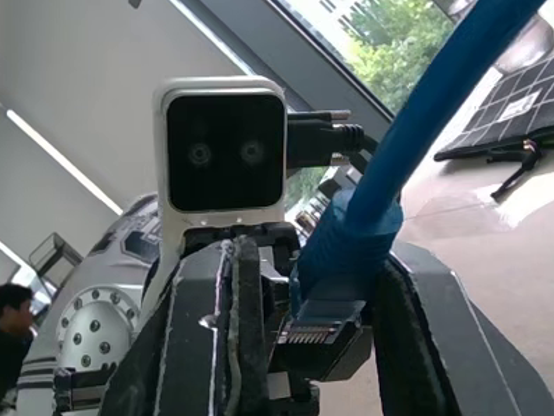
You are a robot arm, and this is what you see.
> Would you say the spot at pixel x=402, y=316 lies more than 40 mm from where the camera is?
Yes
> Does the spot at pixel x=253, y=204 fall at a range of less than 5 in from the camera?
No
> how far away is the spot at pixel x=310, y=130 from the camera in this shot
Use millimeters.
Roughly 211 mm.
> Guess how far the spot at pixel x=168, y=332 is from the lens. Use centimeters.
About 6.8 cm from the camera.
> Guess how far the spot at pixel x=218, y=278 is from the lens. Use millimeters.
77 mm from the camera.
